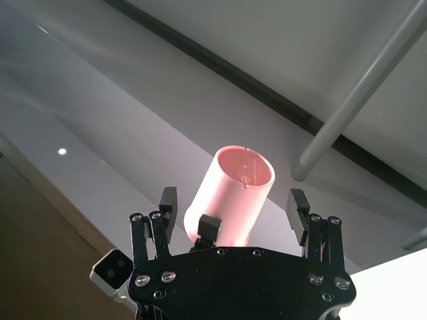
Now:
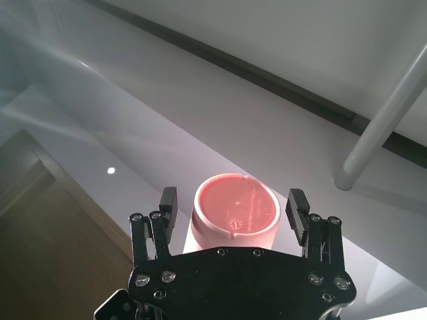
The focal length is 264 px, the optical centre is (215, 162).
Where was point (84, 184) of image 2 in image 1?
[39, 163]
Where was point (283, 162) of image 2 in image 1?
hidden
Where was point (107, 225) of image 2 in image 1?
[64, 206]
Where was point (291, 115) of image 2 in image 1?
[256, 111]
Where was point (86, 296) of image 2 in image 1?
[37, 278]
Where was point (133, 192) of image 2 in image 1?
[94, 174]
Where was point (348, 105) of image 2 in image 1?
[306, 107]
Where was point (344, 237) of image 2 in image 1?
hidden
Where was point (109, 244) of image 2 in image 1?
[65, 226]
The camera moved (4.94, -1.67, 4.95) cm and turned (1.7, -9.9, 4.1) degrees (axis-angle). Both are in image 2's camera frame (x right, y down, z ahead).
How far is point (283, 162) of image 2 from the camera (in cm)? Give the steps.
Same point in image 1: hidden, so can't triangulate
Depth by eye ≈ 73.6 cm
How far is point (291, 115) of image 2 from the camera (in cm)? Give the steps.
Same point in image 1: (256, 111)
Lens distortion: small
Without the rotation = (256, 111) rotated by (-1.7, 9.9, -4.1) degrees = (300, 113)
Parallax in x = 300 - 291 = 9 px, too small to triangulate
Depth by eye ≈ 88.3 cm
